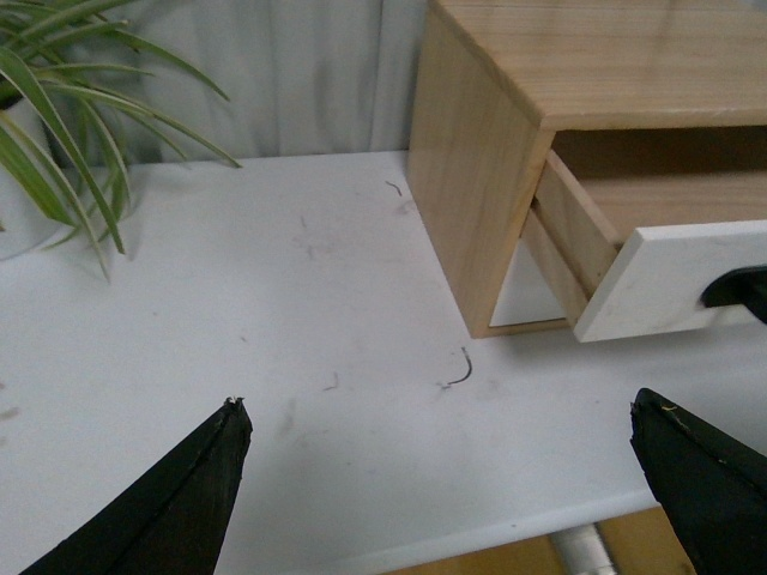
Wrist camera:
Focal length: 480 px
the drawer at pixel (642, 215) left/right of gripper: right
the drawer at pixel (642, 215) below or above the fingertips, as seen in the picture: above
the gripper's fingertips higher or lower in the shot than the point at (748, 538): higher
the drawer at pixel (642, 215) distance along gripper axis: 10 in
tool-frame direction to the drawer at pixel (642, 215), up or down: down
